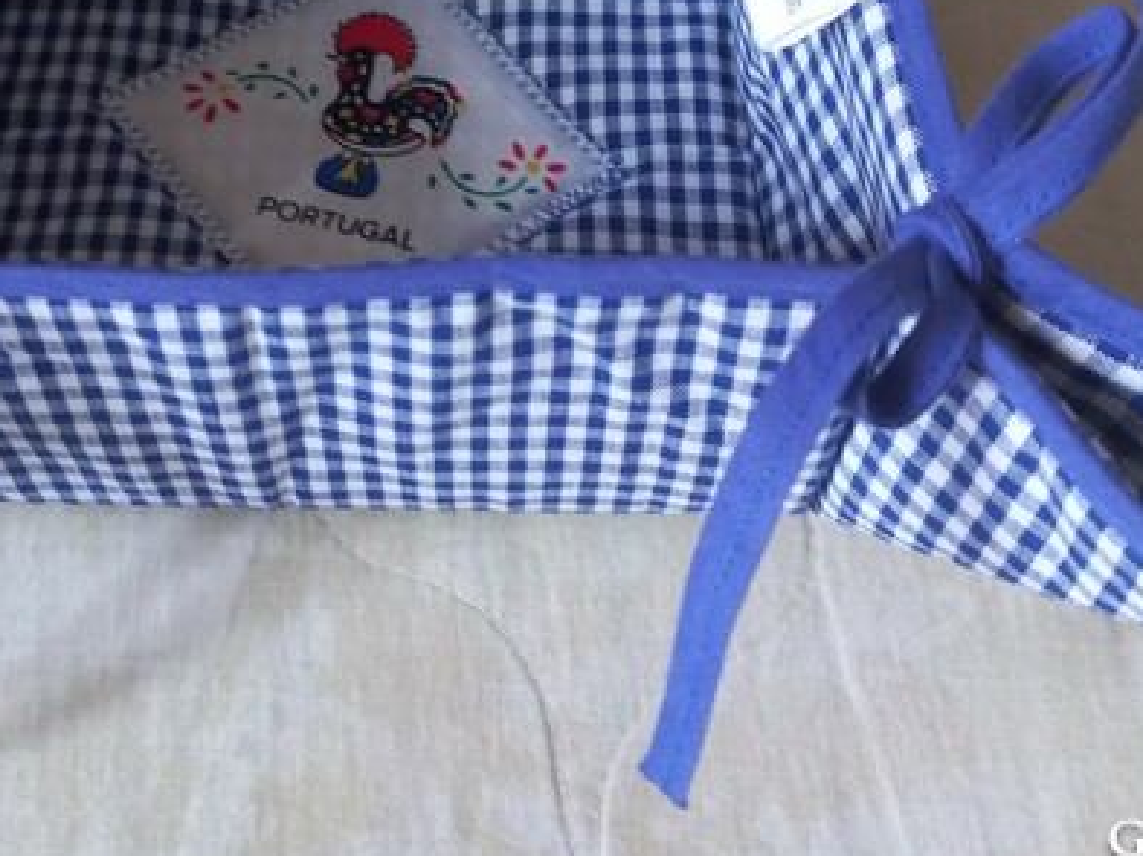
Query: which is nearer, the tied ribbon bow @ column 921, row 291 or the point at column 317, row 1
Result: the tied ribbon bow @ column 921, row 291
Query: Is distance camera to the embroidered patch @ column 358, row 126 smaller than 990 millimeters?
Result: yes
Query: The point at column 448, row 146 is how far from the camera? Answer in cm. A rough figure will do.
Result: 61 centimeters
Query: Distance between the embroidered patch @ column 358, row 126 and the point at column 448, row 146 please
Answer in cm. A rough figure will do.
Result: 2 centimeters
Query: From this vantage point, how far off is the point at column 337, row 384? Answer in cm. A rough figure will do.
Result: 49 centimeters
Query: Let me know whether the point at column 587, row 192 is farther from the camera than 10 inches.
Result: yes
